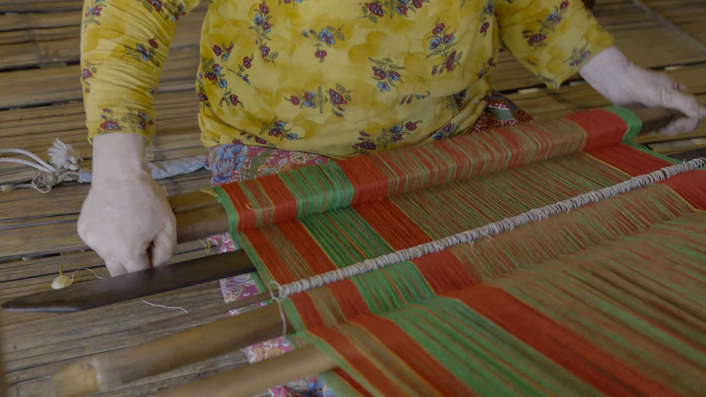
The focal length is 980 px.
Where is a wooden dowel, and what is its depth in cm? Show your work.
Position in the image: (198, 315)
Opposite edges: (128, 333), (269, 295)
Size in the image = sqrt((269 - 128)^2 + (333 - 295)^2) = 146 px
Real size ≈ 16.7 cm
Depth = focal length * real size / size in the image = 980 * 16.7 / 146 = 112.1 cm
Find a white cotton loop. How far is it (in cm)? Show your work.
Position in the image: (278, 304)
Opposite edges: (272, 280), (286, 334)
Size in the image = sqrt((286 - 272)^2 + (334 - 280)^2) = 56 px
Real size ≈ 6.6 cm
Depth = focal length * real size / size in the image = 980 * 6.6 / 56 = 115.5 cm
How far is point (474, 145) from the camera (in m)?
1.47
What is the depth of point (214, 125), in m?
1.67
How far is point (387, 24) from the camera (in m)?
1.50
